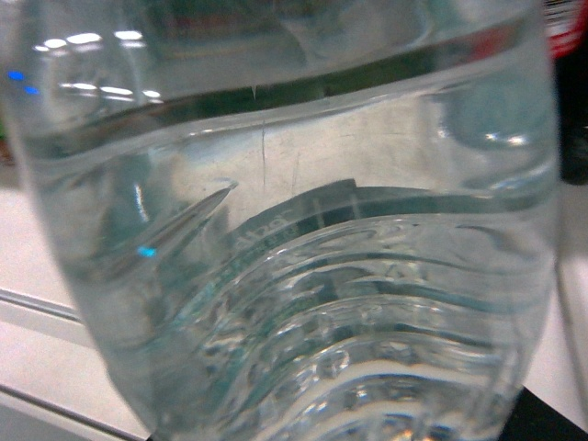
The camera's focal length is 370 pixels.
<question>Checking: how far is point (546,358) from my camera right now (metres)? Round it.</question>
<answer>0.22</answer>
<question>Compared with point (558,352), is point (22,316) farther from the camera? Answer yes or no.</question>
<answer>Yes</answer>
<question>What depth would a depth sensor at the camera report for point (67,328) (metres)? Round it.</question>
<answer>0.29</answer>
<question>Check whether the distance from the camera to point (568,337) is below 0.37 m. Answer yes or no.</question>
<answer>Yes</answer>
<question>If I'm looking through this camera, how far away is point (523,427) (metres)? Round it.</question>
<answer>0.07</answer>
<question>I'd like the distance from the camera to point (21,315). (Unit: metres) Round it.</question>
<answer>0.31</answer>
